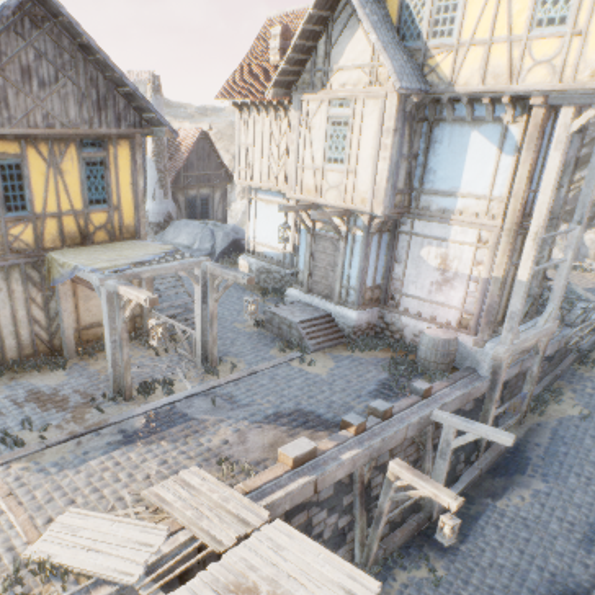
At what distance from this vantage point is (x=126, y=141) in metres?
14.7

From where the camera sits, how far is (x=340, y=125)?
16202 millimetres

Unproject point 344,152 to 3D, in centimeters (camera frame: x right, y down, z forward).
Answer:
(120, -401, 1625)

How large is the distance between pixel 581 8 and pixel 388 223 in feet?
20.1

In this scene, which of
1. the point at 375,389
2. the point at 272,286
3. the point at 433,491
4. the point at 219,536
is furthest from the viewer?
the point at 272,286

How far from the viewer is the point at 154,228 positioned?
90.1 ft

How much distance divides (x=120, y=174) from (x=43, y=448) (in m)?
8.10

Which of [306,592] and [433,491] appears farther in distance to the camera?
[433,491]

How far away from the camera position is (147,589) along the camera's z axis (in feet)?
22.3

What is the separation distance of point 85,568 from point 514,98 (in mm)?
13497

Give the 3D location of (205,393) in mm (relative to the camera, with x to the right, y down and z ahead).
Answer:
(-2395, 2477, 12989)

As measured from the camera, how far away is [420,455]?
13.3 meters

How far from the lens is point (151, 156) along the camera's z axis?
2686 cm

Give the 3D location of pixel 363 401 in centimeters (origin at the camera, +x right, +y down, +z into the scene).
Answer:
(160, 267, 1325)

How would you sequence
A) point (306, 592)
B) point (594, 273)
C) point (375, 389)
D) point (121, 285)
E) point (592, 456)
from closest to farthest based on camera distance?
point (306, 592), point (121, 285), point (375, 389), point (592, 456), point (594, 273)

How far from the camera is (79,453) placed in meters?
10.0

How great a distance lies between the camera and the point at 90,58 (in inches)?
518

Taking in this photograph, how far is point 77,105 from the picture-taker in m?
13.3

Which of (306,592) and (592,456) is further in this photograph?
(592,456)

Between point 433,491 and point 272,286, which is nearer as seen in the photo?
point 433,491

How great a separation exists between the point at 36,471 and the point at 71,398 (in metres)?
3.06

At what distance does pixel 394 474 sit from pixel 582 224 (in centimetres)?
939

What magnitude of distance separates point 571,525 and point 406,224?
30.4 ft
